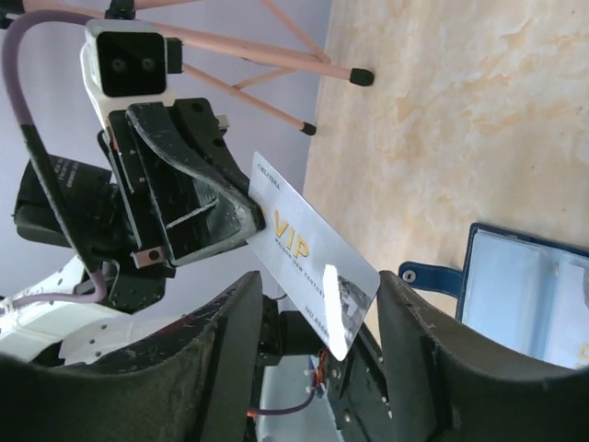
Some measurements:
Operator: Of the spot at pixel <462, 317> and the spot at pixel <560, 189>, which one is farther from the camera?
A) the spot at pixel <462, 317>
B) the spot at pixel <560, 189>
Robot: A
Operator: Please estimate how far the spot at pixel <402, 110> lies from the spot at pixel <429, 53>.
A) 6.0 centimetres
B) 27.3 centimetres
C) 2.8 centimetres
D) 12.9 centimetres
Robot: A
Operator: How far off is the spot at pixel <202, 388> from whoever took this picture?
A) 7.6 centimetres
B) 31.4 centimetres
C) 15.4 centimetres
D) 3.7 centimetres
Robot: A
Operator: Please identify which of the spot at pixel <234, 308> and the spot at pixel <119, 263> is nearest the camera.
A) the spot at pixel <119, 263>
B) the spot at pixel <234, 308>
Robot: B
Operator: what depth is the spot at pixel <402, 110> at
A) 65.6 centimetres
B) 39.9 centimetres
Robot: B
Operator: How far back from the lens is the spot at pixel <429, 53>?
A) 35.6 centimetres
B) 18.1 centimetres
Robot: A
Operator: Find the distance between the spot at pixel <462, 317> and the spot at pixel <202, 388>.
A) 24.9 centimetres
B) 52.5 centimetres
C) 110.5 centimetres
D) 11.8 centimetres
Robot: A
